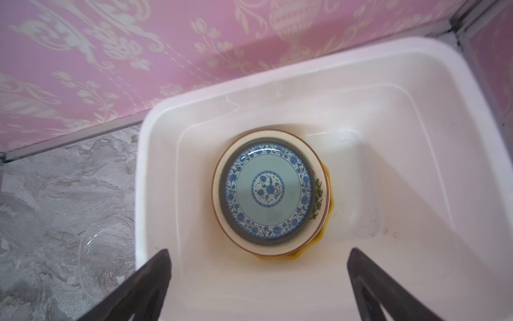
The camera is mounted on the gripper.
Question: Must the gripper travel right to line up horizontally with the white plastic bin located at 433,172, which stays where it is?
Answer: yes

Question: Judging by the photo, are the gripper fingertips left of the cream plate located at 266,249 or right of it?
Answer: left

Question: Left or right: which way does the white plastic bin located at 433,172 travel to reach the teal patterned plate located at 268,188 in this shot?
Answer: left

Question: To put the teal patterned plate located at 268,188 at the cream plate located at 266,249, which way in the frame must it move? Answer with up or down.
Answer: down

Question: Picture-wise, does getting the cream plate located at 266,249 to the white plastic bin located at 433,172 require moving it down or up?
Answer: up

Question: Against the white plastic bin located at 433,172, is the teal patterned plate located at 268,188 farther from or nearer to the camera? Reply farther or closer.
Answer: farther

